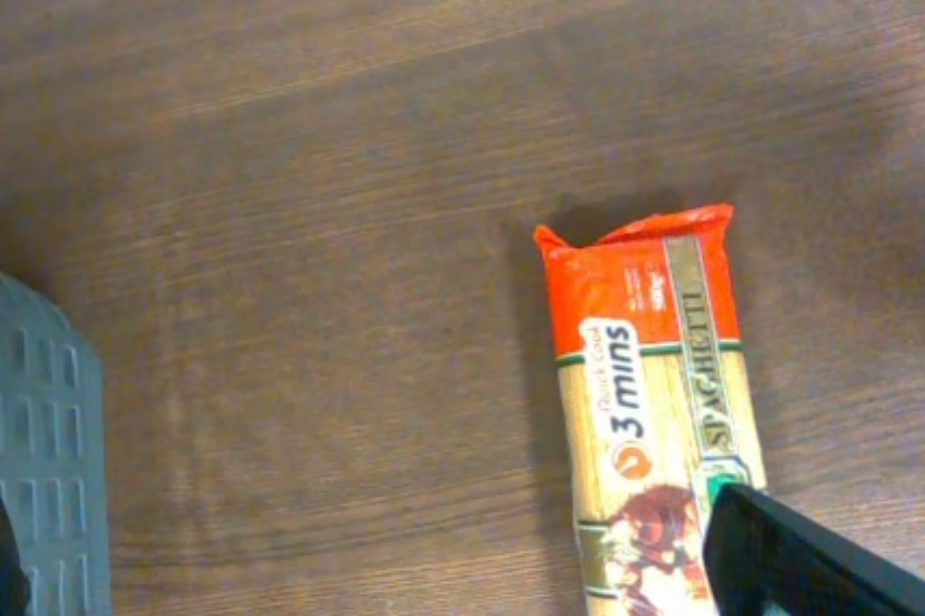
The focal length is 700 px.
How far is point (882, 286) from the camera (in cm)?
34.1
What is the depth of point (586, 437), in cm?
32.3
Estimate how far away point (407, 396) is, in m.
0.375
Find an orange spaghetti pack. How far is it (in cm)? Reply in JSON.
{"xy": [645, 312], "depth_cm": 32.5}
